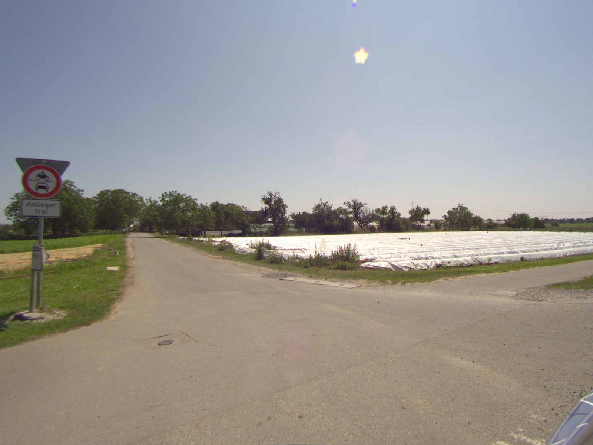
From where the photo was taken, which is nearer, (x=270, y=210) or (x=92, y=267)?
(x=92, y=267)

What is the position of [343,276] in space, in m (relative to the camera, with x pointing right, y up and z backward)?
(1.50, -1.65, -11.69)

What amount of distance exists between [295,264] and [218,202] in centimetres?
5862

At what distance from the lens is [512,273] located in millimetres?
12469

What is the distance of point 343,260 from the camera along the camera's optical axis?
14.1m

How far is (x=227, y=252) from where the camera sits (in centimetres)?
2345

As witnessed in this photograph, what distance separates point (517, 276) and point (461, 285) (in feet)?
10.1

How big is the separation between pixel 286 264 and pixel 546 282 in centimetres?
935

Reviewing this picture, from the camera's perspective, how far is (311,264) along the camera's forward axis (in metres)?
15.5

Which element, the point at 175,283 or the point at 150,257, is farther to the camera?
the point at 150,257

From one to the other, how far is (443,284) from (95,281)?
9.89m

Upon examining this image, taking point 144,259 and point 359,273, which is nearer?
point 359,273

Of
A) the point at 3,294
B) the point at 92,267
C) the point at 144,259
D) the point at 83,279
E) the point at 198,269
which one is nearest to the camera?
the point at 3,294

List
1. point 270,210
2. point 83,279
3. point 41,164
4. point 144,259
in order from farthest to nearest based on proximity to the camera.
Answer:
point 270,210, point 144,259, point 83,279, point 41,164

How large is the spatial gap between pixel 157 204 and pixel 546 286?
6921 cm

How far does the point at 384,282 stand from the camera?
1083 centimetres

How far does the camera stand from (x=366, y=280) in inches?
439

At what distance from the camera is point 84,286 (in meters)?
9.87

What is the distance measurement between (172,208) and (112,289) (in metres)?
60.4

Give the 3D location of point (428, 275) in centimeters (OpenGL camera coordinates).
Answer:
(431, -166, -1204)

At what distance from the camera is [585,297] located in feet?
26.0

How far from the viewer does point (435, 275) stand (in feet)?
39.0

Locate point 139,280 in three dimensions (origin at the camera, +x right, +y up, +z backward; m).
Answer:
(-4.80, -1.71, -11.21)
